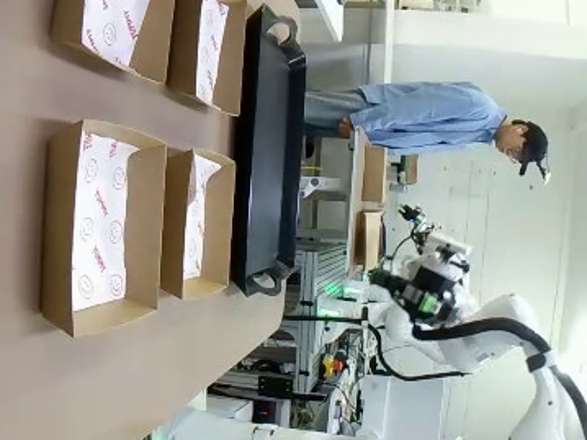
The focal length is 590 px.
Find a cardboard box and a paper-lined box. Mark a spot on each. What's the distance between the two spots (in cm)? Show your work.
Cardboard box: pixel (144, 167), depth ≈ 47.7 cm
Paper-lined box: pixel (105, 172), depth ≈ 43.9 cm
Gap across the image ≈ 2.5 cm
Depth gap = 47.7 - 43.9 = 3.8 cm
Distance = sqrt(gap across the image^2 + depth gap^2) = sqrt(2.5^2 + 3.8^2) = 4.5 cm
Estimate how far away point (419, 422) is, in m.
2.26
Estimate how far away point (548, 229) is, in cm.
475.4
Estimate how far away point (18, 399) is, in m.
0.36
